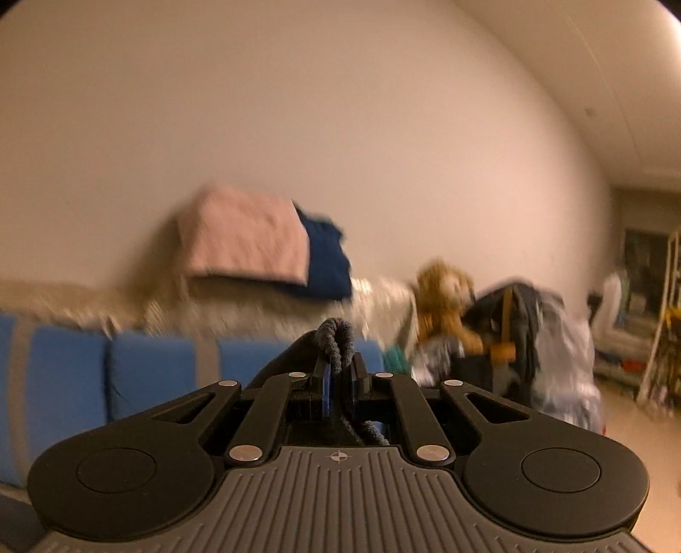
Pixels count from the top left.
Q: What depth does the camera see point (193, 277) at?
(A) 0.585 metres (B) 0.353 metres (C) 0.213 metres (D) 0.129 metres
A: A
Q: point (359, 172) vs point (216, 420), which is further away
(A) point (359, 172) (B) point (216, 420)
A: A
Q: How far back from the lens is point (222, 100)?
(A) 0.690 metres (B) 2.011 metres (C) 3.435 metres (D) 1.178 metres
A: A
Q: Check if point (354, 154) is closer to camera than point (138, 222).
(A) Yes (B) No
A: B
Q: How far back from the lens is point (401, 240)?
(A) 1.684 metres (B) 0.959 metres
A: B
